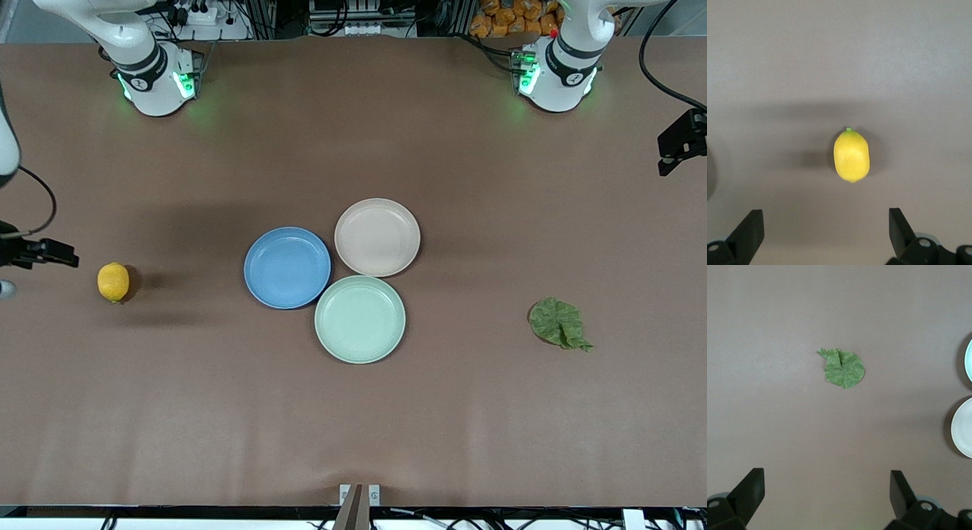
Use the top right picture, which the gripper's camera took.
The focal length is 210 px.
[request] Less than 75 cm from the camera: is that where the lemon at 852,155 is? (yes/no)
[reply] yes
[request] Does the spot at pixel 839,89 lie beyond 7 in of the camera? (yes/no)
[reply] yes
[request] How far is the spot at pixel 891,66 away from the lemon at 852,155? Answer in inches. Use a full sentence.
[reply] The estimated distance from the lemon at 852,155 to the spot at pixel 891,66 is 6.3 in.
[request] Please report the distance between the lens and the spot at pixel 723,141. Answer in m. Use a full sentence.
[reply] From the lens, the spot at pixel 723,141 is about 0.417 m away.
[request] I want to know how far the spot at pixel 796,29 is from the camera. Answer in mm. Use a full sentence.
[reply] Looking through the camera, the spot at pixel 796,29 is about 356 mm away.
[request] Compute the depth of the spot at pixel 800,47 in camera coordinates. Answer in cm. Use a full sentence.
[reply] Along the camera's viewing axis, the spot at pixel 800,47 is 36.1 cm out.
